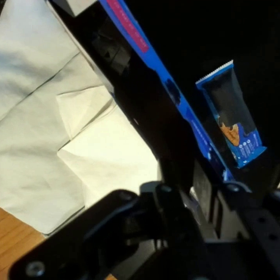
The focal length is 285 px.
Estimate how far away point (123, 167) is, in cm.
35.3
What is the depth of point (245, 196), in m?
0.120
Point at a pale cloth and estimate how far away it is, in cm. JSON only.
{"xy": [10, 128], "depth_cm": 32.7}
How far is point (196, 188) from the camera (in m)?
0.175
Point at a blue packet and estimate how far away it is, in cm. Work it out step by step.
Position in the image: (232, 116)
Opposite edges: (217, 123), (248, 108)
Size in the image = √((248 - 217)² + (123 - 108)²) = 34 px
True size ≈ 4.4 cm
Distance = focal length · true size / size in the image = 285 · 4.4 / 34 = 36.9 cm
